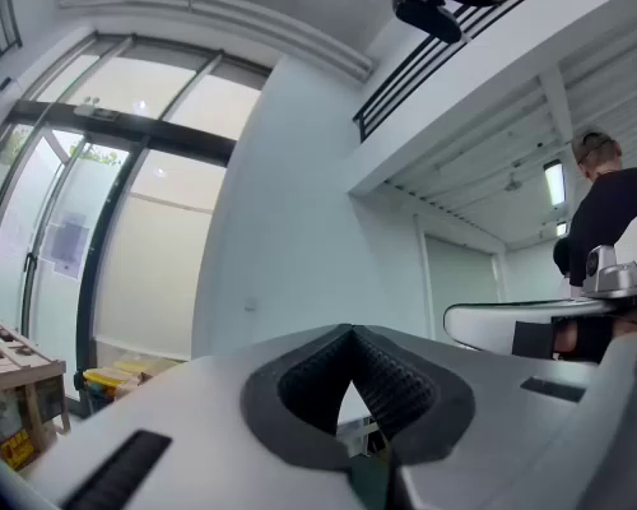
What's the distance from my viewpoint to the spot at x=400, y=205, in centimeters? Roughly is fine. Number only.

223

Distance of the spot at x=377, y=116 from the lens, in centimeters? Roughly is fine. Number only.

187

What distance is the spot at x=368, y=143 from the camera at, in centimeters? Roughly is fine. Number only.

164

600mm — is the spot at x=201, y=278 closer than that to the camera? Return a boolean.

False

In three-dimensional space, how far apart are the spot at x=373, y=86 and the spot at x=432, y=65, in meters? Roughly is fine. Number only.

1.23

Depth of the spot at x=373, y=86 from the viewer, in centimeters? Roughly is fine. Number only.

218

